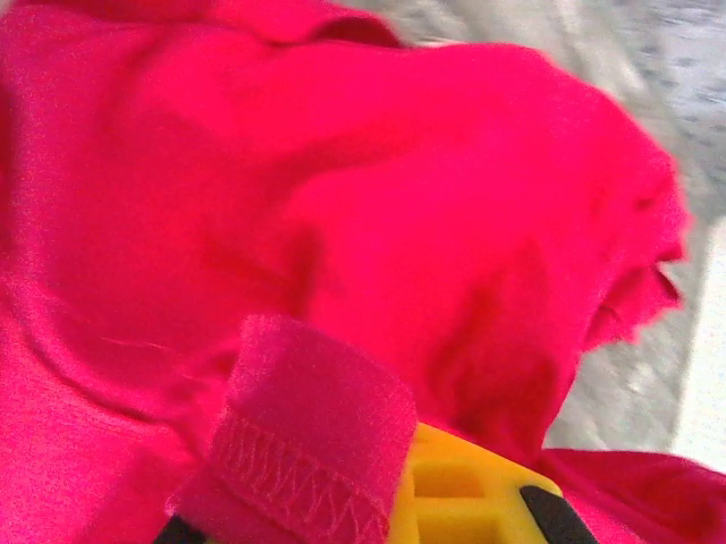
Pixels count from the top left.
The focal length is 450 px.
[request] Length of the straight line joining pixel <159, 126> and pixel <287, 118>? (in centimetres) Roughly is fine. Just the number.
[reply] 5
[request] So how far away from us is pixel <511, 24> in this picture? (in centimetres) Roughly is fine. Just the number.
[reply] 26
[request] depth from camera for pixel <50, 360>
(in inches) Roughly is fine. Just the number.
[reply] 6
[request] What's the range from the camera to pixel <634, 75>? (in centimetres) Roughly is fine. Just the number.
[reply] 36
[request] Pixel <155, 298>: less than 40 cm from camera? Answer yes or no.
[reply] yes
